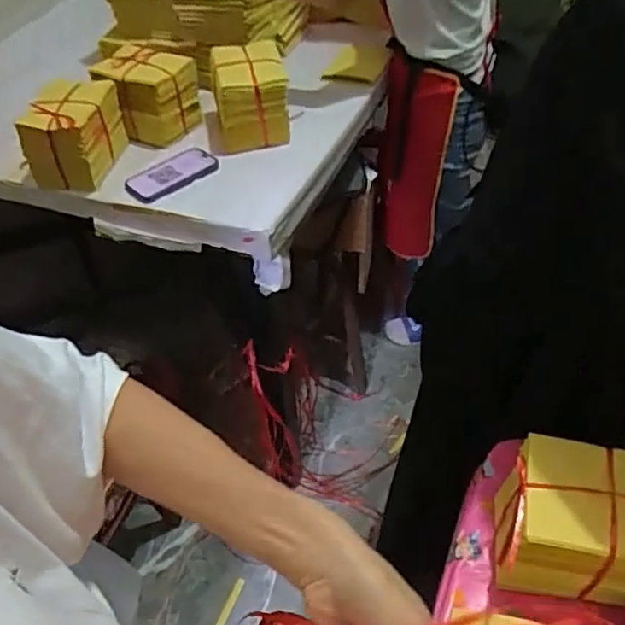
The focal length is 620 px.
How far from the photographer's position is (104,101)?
46.87 inches

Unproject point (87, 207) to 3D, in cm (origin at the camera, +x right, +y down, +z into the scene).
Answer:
(-39.6, -17.8, 111.4)

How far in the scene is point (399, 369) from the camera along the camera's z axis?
1.822 meters

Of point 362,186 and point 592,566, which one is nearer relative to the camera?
point 592,566

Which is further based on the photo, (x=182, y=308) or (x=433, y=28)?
(x=182, y=308)

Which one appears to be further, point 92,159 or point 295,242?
point 295,242

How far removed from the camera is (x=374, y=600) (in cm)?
34.6

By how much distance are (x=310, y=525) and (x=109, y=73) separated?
3.397 ft

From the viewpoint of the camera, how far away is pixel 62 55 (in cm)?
146.5

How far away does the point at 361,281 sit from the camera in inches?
63.88

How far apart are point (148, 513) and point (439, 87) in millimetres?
1216

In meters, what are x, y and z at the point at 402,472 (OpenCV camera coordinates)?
(0.137, 0.247, 0.927)

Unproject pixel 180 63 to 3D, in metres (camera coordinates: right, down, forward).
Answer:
(-0.239, -0.441, 1.179)

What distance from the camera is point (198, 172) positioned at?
1126 mm

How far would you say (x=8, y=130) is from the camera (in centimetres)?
145.4

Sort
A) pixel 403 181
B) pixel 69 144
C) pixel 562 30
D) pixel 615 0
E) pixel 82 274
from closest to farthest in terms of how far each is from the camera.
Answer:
pixel 615 0, pixel 562 30, pixel 69 144, pixel 403 181, pixel 82 274

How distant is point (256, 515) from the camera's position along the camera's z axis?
1.255ft

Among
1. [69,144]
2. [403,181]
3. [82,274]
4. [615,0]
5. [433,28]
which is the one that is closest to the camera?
[615,0]

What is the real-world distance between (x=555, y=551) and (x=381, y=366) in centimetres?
128.6

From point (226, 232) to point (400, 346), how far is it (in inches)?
37.83

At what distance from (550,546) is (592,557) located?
0.039m

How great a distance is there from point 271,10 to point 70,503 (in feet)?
3.938

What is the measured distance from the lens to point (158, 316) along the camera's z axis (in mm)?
1804
